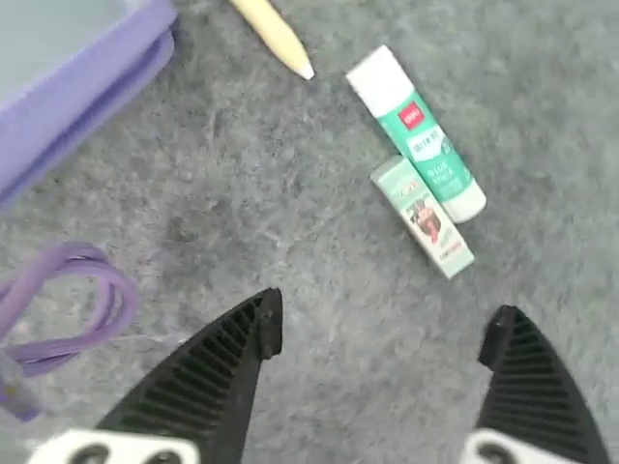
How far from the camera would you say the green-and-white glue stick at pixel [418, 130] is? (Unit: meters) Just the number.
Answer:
0.178
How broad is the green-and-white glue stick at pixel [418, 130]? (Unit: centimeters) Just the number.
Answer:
1.9
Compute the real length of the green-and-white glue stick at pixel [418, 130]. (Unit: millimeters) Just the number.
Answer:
81
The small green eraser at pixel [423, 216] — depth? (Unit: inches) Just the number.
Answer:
7.4
